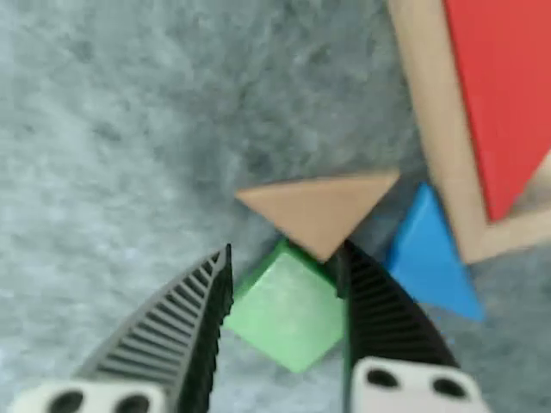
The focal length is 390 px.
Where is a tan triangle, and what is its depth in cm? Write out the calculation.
Position in the image: (319, 207)
Endpoints: (316, 177), (326, 261)
Apparent size = √((326 - 316)² + (261 - 177)²) = 85 px
Actual size ≈ 2.5 cm
Depth = focal length · actual size / apparent size = 390 · 2.5 / 85 = 11.5 cm
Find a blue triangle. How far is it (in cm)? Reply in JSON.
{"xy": [427, 257], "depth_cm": 11.7}
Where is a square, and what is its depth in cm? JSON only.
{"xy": [288, 310], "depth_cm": 12.3}
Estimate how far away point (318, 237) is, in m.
0.12
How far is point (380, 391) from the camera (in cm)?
6.9
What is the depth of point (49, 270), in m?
0.13
